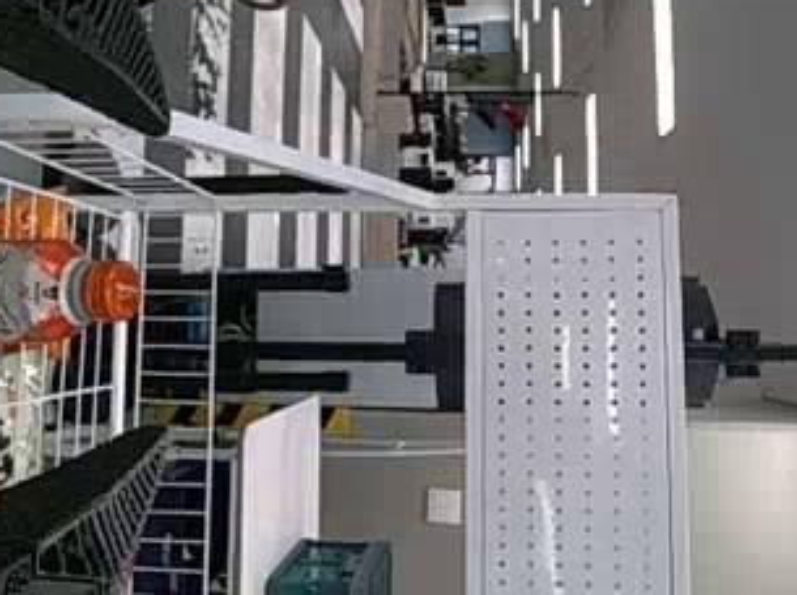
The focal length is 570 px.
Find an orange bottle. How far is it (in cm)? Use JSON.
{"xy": [14, 290], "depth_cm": 32.2}
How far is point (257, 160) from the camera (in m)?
0.384
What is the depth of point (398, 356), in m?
1.415
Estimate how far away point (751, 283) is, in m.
2.813
